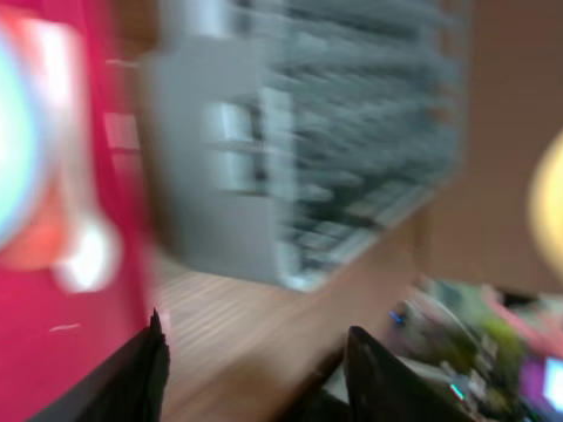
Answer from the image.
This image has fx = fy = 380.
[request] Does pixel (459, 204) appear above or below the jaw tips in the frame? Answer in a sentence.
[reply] In the frame, pixel (459, 204) is above the jaw tips.
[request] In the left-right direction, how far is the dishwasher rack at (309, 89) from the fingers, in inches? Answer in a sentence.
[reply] The left-right offset of the dishwasher rack at (309, 89) with respect to the end effector is 2.2 inches to the right.
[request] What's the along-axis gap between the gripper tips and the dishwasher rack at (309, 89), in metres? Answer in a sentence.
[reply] Moving straight along its axis, the tool tip reaches the level of the dishwasher rack at (309, 89) after 0.344 metres.
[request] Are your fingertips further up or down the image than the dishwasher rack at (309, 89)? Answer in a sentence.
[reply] The fingertips are further down in the image.
